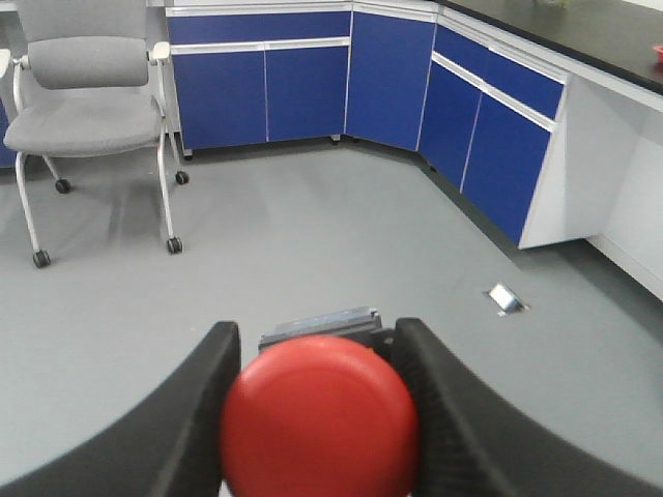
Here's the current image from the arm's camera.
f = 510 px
Operator: I want to know how far point x=599, y=463 is from the camera. Measure in feet.
Robot: 0.2 feet.
Operator: What is the depth value of the red switch at pixel x=320, y=416, in feet?
Robot: 0.3 feet.
Operator: For this image, is the camera closer to point x=49, y=448 or not, when compared with point x=143, y=48?
Robot: Yes.
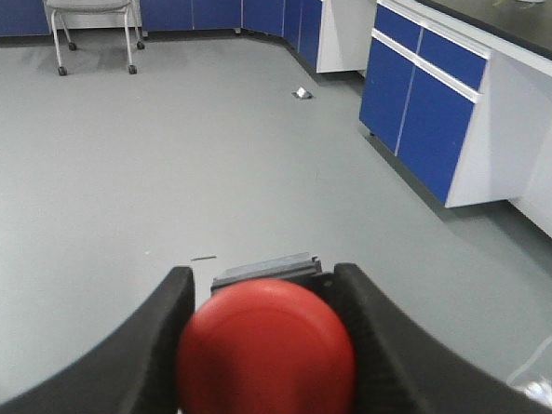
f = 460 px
Operator: I want to know how far the red-capped push-button switch at pixel x=265, y=355 is from the camera. Measure in feet.
Robot: 0.3 feet.
Operator: What is the depth value of point x=172, y=331, in feet?
Robot: 0.3 feet.
Operator: For this image, is the camera closer to point x=16, y=226 or not, when compared with point x=80, y=400?
Robot: No.
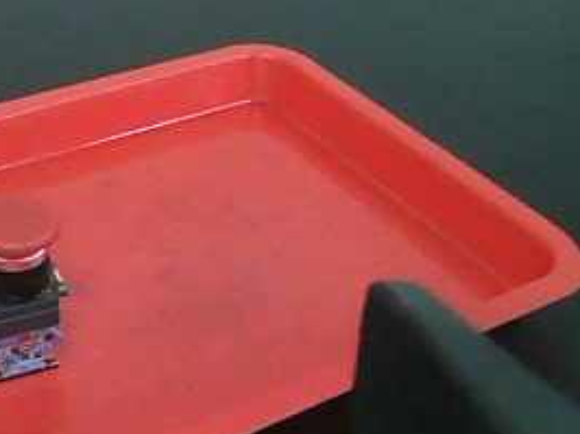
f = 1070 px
Operator: I want to know how far the tray at pixel x=478, y=232 is from the camera. Measure in feet.
Robot: 1.9 feet.
Operator: What is the depth value of point x=454, y=406, in feet?
Robot: 0.3 feet.
Operator: For this image, is the camera closer to point x=411, y=166 or not, when compared with point x=127, y=33?
Robot: Yes.
